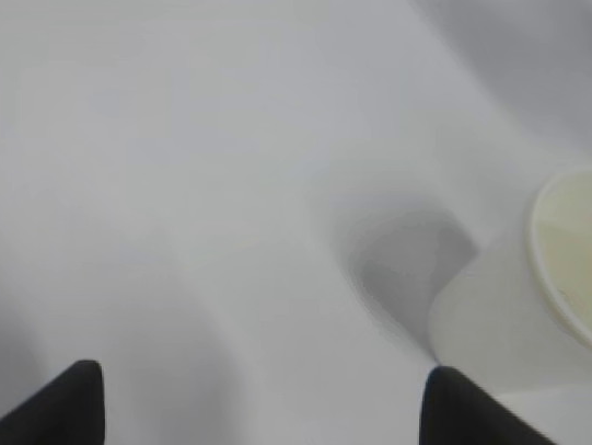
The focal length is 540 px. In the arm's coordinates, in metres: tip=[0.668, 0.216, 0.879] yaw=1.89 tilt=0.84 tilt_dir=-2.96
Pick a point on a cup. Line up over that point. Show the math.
Cup: at (520, 320)
Going straight down, the gripper lands at: (227, 437)
Offset right in the picture ≈ 0.094 m
Offset up in the picture ≈ 0.034 m
Picture right, in the arm's axes = (cos(yaw), sin(yaw)) = (cos(1.89), sin(1.89)) = (-0.314, 0.949)
Picture up, in the arm's axes = (-sin(yaw), cos(yaw)) = (-0.949, -0.314)
Move = offset right × picture right + offset up × picture up = 0.094 × (-0.314, 0.949) + 0.034 × (-0.949, -0.314) = (-0.062, 0.079) m
Goal = tip + move = (0.668, 0.216) + (-0.062, 0.079) = (0.606, 0.295) m
Length of the move = √((-0.062)² + 0.079²) = 0.100 m
Lined up to begin with (within 0.02 m)? 0.100 ≥ 0.02, so no
